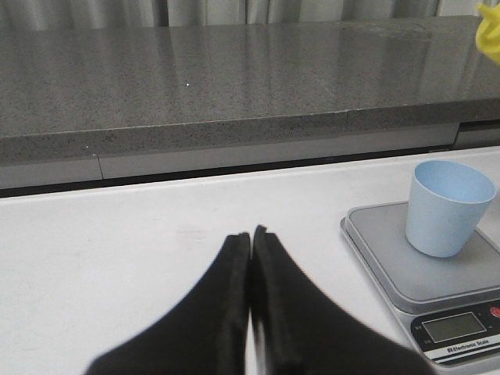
the scale range from camera:
37 cm
the cup longest dimension:
10 cm
